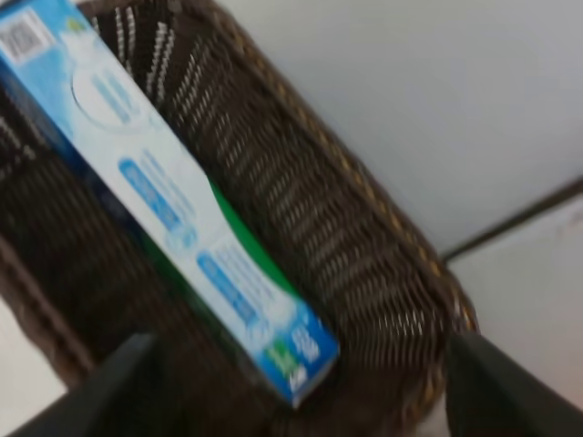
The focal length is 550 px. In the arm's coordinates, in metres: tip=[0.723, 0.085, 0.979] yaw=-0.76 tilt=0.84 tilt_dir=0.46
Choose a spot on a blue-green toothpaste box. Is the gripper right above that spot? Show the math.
Blue-green toothpaste box: at (61, 75)
Where the gripper would land: (181, 407)
Error right in the picture ≈ -0.068 m
Error up in the picture ≈ 0.137 m
Picture right, in the arm's axes = (cos(yaw), sin(yaw)) = (cos(-0.76), sin(-0.76)) = (0.725, -0.689)
Picture up, in the arm's axes = (-sin(yaw), cos(yaw)) = (0.689, 0.725)
Move = error right × picture right + error up × picture up = -0.068 × (0.725, -0.689) + 0.137 × (0.689, 0.725) = (0.045, 0.146) m
Goal = tip + move = (0.723, 0.085) + (0.045, 0.146) = (0.768, 0.231) m
Distance to move = √(0.045² + 0.146²) = 0.153 m
Lined up (within 0.02 m)? 0.153 ≥ 0.02, so no
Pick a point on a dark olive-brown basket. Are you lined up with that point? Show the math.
Dark olive-brown basket: at (82, 289)
Where the gripper would land: (181, 407)
Error right in the picture ≈ -0.048 m
Error up in the picture ≈ 0.072 m
Picture right, in the arm's axes = (cos(yaw), sin(yaw)) = (cos(-0.76), sin(-0.76)) = (0.725, -0.689)
Picture up, in the arm's axes = (-sin(yaw), cos(yaw)) = (0.689, 0.725)
Move = error right × picture right + error up × picture up = -0.048 × (0.725, -0.689) + 0.072 × (0.689, 0.725) = (0.015, 0.085) m
Goal = tip + move = (0.723, 0.085) + (0.015, 0.085) = (0.738, 0.170) m
Distance to move = √(0.015² + 0.085²) = 0.086 m
Lined up (within 0.02 m)? 0.086 ≥ 0.02, so no
